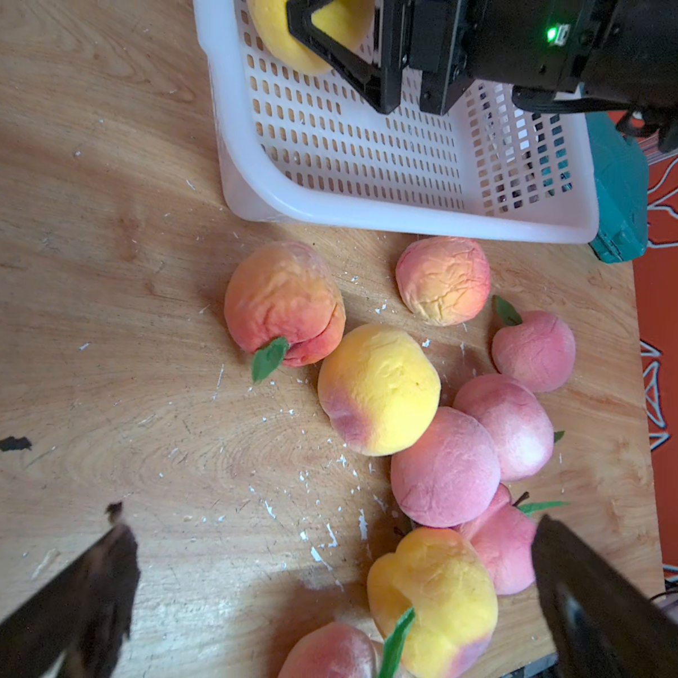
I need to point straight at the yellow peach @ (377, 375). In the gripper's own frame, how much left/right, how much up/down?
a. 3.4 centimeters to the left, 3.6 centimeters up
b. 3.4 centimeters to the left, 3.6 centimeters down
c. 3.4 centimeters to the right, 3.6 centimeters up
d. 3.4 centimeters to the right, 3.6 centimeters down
d.
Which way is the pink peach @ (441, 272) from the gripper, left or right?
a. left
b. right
b.
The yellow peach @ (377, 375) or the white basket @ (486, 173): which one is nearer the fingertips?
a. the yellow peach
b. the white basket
a.
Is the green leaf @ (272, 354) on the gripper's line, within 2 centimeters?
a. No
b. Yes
a.
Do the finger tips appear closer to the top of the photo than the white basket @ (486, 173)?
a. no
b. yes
a.
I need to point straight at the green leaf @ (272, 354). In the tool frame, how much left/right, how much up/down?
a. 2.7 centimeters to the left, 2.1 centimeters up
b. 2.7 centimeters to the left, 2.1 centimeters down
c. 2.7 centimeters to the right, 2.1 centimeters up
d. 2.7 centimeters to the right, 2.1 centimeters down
b.
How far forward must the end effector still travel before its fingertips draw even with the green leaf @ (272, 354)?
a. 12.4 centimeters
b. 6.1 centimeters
a.
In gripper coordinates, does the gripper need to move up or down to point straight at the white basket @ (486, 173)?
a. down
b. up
b.
